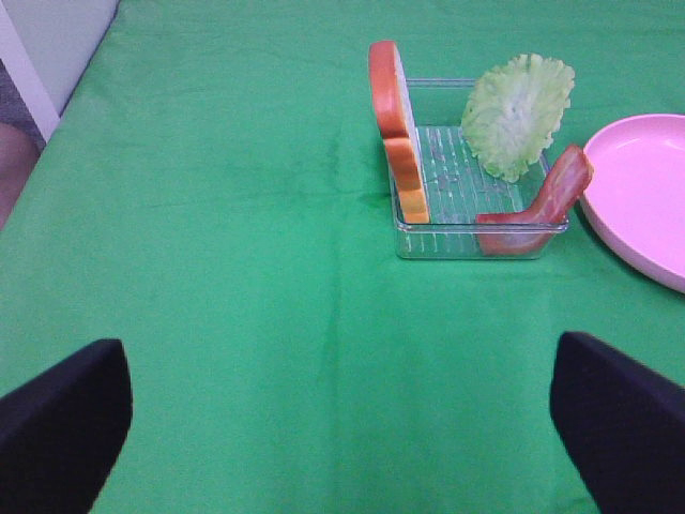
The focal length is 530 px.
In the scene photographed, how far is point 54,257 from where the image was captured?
0.436 meters

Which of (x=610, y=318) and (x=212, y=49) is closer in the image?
(x=610, y=318)

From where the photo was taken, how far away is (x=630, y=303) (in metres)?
0.419

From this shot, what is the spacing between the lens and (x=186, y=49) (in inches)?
24.63

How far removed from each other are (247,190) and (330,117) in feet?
0.428

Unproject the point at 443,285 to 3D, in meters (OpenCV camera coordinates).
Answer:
(0.083, 0.042, 0.427)

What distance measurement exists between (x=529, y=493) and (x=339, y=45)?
0.510 m

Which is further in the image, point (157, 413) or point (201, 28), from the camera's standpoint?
point (201, 28)

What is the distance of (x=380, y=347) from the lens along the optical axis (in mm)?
392

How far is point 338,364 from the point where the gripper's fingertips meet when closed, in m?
0.269

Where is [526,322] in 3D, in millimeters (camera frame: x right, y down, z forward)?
(142, 69, 407)

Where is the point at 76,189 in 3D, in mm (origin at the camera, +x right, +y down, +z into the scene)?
(-240, -40, 484)

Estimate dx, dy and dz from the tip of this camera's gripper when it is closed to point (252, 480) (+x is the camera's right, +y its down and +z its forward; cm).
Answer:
(-5.5, 12.3, 21.3)

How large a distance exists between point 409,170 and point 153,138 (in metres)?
0.272

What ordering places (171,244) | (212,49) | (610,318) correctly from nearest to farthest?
1. (610,318)
2. (171,244)
3. (212,49)

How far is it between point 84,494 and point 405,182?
0.342m

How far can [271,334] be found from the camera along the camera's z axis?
1.299 feet

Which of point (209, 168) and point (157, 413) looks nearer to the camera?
point (157, 413)

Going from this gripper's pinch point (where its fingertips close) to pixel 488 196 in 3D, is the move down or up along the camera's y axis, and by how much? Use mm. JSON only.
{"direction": "up", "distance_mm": 66}

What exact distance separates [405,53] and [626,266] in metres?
0.349

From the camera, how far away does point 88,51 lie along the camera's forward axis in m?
0.605

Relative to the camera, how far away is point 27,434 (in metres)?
0.083

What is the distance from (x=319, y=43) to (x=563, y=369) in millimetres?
592

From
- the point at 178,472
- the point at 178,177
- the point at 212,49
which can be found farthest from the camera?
the point at 212,49

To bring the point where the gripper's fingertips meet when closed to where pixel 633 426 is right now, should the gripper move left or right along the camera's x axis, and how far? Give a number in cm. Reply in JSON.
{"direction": "right", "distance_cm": 5.1}

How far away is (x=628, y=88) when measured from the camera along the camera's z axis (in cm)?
59.9

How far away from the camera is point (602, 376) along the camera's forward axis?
10.2cm
